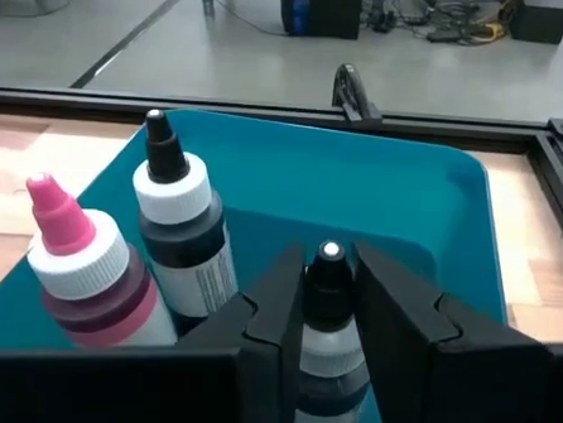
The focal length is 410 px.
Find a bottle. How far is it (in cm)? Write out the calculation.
Location: (101, 297)
Endpoints: (42, 296), (127, 245)
Apparent size = sqrt((127 - 42)**2 + (296 - 245)**2) = 99 px
Actual size ~ 3.2 cm
Distance from the camera = focal length * actual size / apparent size = 410 * 3.2 / 99 = 13.3 cm
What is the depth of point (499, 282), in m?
0.15
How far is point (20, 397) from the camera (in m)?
0.04
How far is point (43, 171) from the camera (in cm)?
30.7
